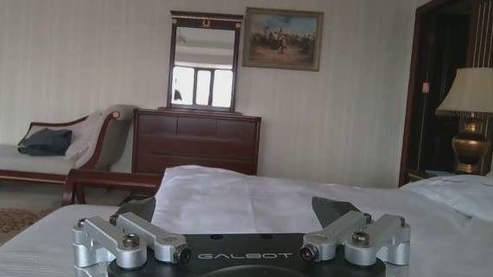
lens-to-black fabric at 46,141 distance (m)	3.10
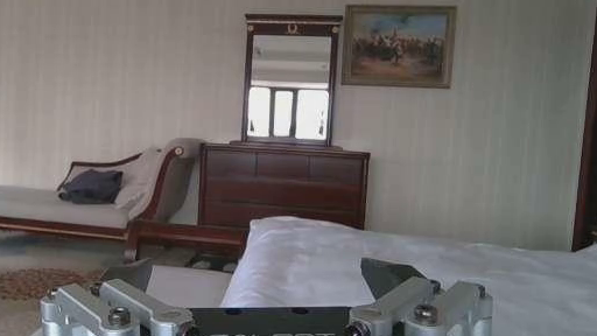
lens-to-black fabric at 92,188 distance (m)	3.30
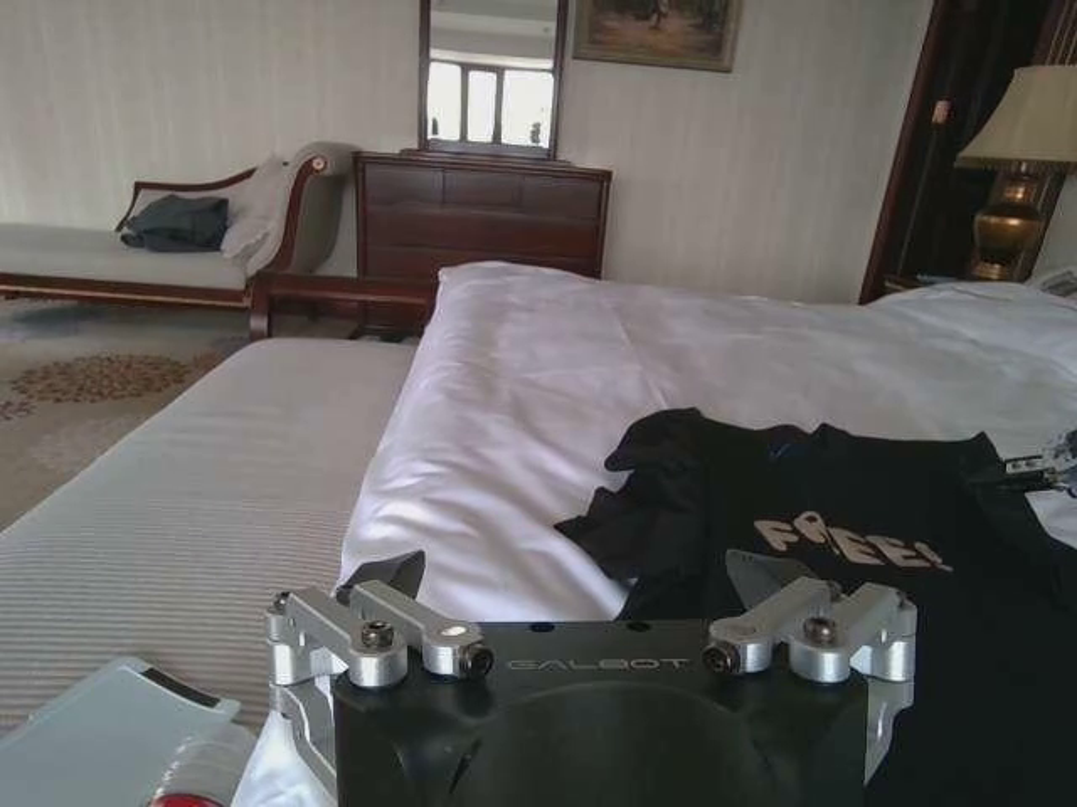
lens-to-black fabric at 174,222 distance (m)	2.93
